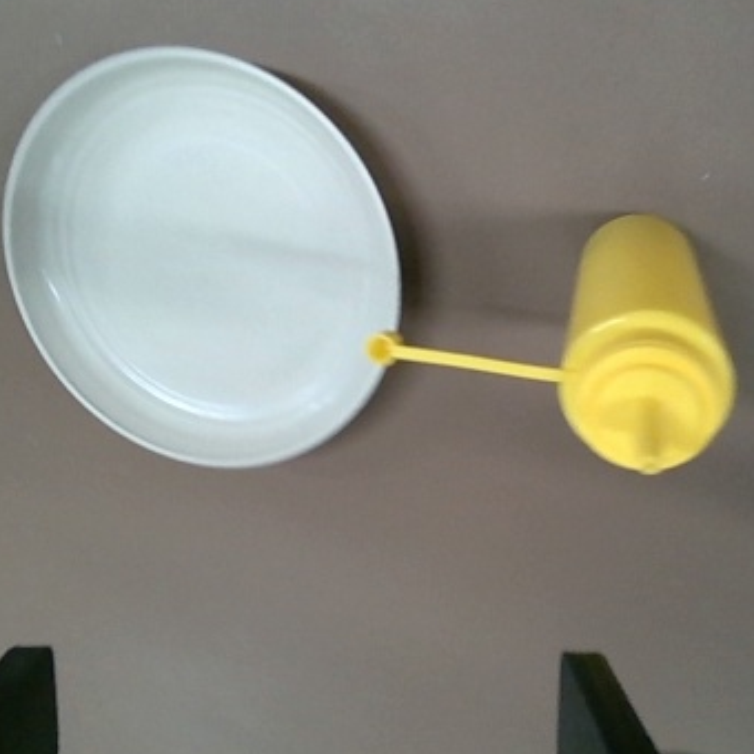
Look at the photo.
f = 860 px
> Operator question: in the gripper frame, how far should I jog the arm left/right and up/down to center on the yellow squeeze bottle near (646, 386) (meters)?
right: 0.086 m; up: 0.044 m
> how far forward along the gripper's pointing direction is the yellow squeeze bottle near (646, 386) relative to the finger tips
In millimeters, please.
74 mm
